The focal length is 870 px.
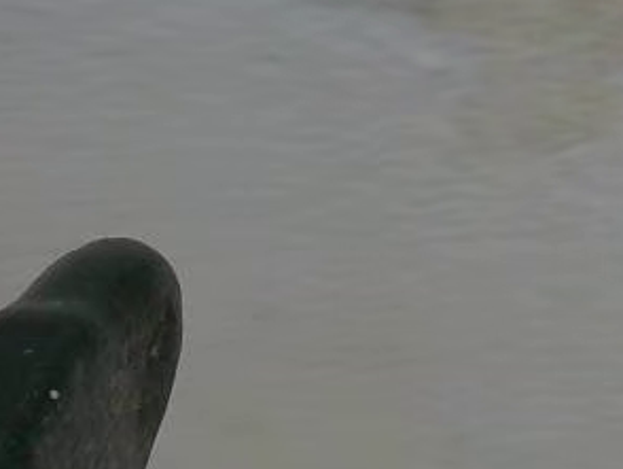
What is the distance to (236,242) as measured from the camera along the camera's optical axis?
20.9 centimetres

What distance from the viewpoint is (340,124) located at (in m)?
0.194

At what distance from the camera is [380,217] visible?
0.210 meters

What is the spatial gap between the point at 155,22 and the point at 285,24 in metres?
0.026

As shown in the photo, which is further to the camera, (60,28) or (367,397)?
(367,397)

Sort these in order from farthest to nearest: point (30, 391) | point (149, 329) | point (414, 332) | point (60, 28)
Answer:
point (414, 332), point (60, 28), point (149, 329), point (30, 391)

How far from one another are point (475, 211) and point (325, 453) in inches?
3.47

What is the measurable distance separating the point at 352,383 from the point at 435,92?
8.8 cm

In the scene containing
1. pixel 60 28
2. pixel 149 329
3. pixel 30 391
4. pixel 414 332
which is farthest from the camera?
pixel 414 332

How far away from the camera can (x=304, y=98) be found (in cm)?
18.9

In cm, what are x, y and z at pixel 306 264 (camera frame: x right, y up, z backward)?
(-0.1, -0.7, -21.5)

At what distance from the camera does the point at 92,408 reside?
7.6cm

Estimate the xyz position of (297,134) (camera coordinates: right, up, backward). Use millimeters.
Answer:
(-2, 22, -195)

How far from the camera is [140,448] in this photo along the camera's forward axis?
9.6 centimetres

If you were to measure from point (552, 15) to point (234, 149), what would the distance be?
7.6cm

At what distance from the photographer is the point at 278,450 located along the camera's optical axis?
9.84 inches

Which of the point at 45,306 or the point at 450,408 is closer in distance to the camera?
the point at 45,306

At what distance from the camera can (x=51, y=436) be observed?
68mm

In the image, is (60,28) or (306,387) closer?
(60,28)

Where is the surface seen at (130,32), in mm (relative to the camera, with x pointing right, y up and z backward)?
(-36, 41, -177)

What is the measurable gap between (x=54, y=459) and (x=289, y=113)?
0.131 m

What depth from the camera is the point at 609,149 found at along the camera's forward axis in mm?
205
